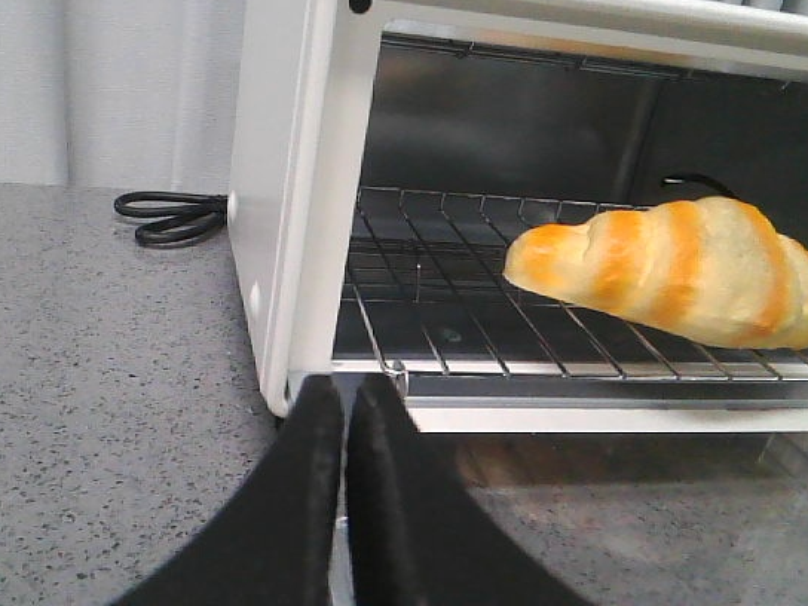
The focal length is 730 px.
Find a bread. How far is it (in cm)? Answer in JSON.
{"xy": [700, 271], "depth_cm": 28.1}
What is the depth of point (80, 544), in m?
0.255
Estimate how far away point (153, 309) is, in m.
0.414
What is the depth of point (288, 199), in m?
0.265
